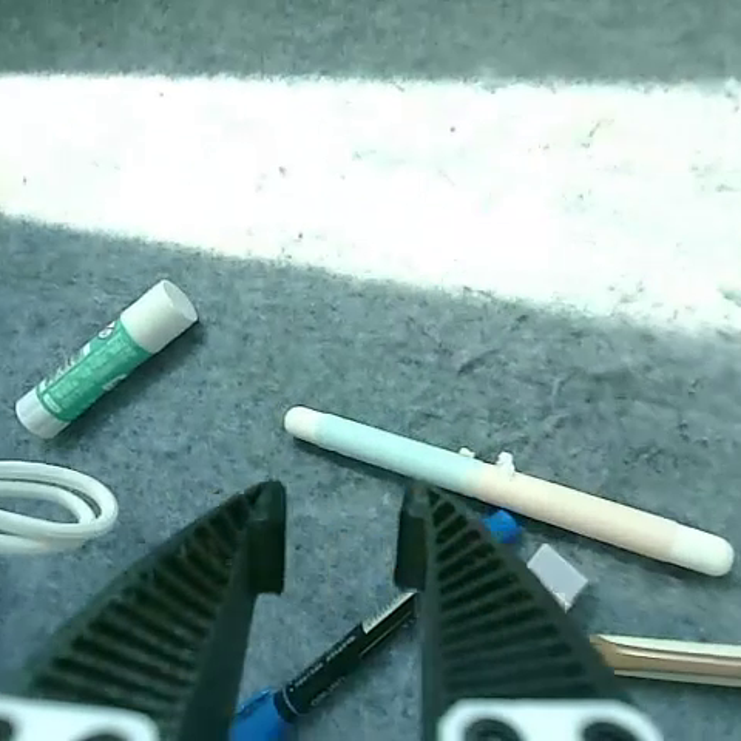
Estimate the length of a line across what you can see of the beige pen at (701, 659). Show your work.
Actual span: about 1.0 cm
Opposite edges: (699, 682), (703, 642)
Span in the image = sqrt((703 - 699)^2 + (682 - 642)^2) = 40 px
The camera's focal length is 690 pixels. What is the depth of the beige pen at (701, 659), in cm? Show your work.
Depth = focal length * actual span / span in the image = 690 * 1.0 / 40 = 17.2 cm
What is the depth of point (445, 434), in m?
0.23
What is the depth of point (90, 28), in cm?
32.0
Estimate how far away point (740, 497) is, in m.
0.20
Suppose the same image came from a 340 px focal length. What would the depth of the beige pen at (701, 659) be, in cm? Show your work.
Depth = focal length * actual span / span in the image = 340 * 1.0 / 40 = 8.5 cm
